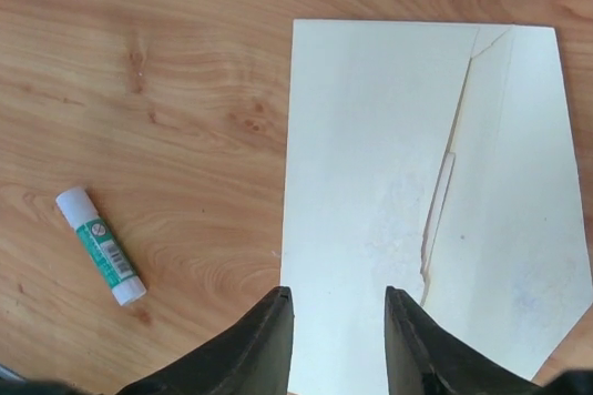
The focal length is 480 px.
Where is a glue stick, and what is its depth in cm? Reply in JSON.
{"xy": [77, 205], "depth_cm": 32.1}
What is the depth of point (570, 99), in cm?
21.0
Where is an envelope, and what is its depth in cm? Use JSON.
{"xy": [431, 193], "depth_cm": 24.2}
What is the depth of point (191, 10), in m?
0.271
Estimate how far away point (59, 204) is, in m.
0.325
